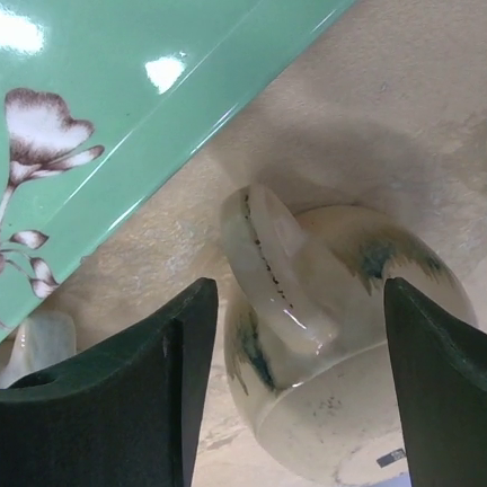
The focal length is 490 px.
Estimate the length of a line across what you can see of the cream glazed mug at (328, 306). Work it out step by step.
Actual span ≈ 9.5 cm
Endpoints: (264, 447), (373, 211)
Span in pixels = sqrt((373 - 264)^2 + (447 - 211)^2) = 260 px
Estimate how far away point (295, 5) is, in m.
0.133
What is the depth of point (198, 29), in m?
0.136
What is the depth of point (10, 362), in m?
0.187
